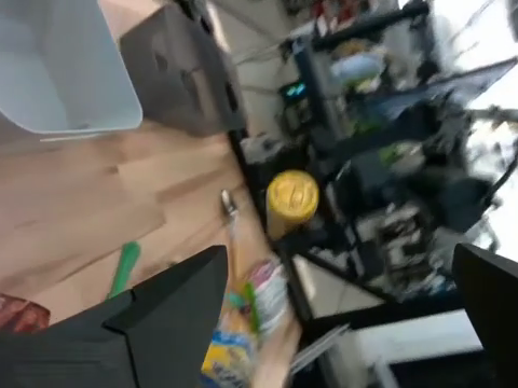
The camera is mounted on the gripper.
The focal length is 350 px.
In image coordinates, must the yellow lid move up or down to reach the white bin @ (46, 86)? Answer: up
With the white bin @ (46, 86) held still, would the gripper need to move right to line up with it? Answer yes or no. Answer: no
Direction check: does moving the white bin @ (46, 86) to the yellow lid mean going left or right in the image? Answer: right
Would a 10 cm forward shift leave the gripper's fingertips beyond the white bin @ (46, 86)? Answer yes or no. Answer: no
